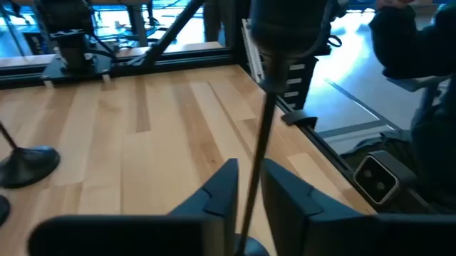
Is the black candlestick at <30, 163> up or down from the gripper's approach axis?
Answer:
down
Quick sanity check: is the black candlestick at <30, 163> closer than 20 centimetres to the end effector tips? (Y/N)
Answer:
N
